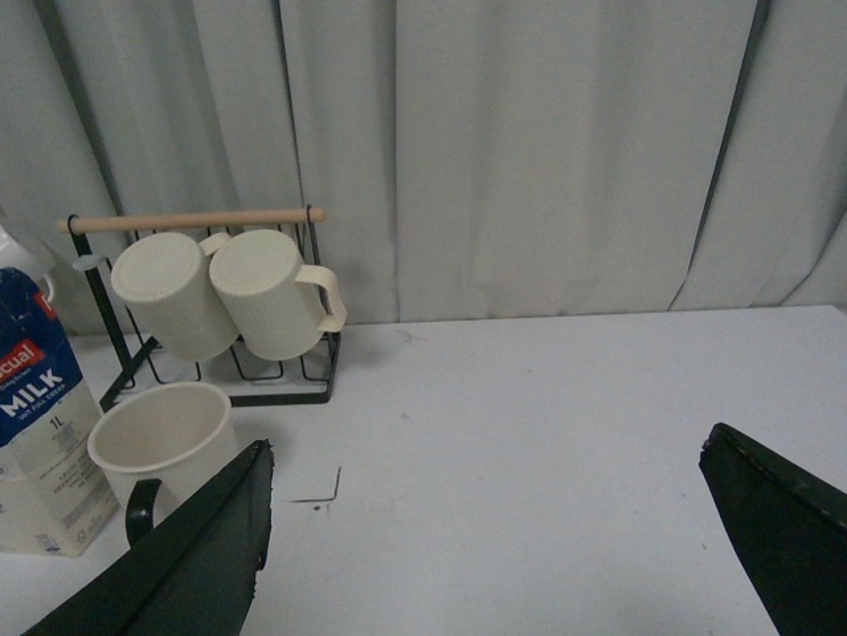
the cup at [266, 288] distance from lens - 42.2 centimetres
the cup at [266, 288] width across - 8.7 centimetres
